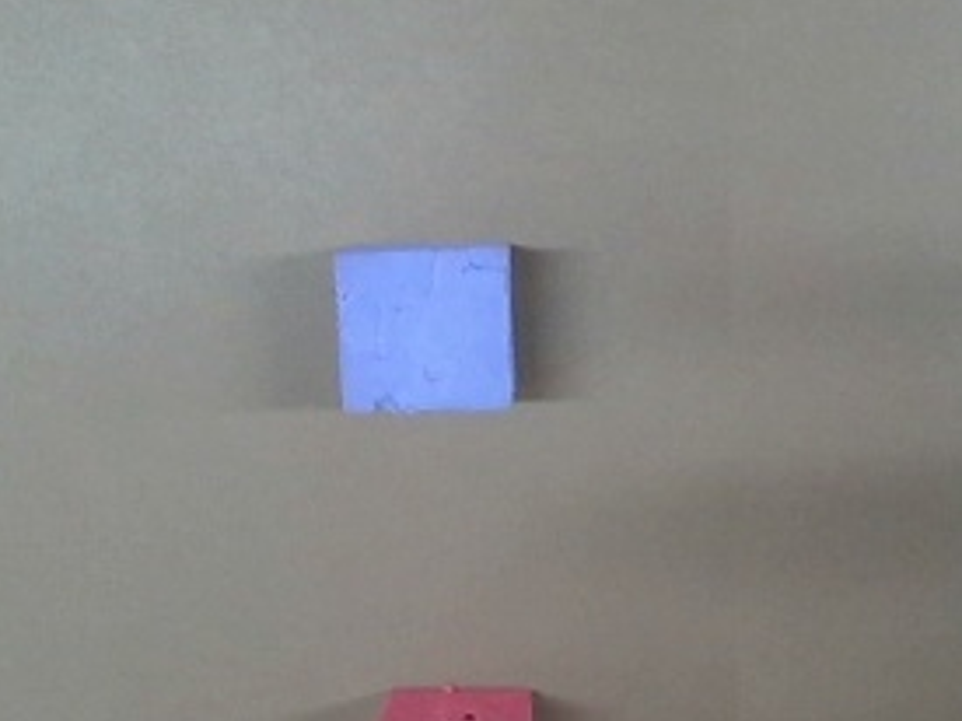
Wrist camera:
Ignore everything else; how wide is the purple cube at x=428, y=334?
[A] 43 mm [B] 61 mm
[B] 61 mm
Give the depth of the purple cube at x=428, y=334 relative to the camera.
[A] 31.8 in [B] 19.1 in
[B] 19.1 in
